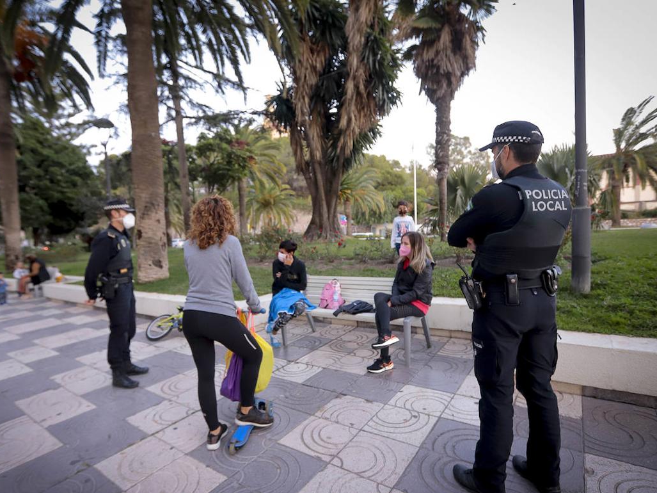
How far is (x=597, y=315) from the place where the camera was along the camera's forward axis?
4.35 metres

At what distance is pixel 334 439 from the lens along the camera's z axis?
9.24ft

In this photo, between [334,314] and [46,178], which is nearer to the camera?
[334,314]

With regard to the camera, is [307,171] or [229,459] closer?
[229,459]

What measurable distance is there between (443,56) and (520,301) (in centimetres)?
1147

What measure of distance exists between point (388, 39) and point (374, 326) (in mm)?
12861

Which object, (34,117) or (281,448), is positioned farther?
(34,117)

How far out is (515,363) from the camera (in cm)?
219

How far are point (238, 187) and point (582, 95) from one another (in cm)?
2147

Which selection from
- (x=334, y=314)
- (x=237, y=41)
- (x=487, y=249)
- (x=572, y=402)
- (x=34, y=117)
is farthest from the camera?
(x=34, y=117)

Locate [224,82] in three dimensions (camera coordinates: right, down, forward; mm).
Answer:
(-3663, -5711, 12217)

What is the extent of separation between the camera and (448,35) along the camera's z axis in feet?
37.5

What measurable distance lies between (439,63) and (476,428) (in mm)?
11358

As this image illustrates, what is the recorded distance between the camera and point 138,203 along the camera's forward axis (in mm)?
8400

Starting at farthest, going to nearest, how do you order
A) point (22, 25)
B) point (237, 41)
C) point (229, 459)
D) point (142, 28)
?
point (22, 25), point (237, 41), point (142, 28), point (229, 459)

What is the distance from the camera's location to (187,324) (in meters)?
2.58

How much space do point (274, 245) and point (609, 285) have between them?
8524 millimetres

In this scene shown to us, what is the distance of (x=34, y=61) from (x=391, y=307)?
18095 mm

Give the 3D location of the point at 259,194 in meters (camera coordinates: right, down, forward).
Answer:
(-6.09, -4.52, 30.69)

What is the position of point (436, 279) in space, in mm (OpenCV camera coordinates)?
(1934, 598, 6682)

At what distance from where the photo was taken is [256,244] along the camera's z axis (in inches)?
524

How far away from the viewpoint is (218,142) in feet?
60.5

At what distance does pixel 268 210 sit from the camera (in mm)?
32161
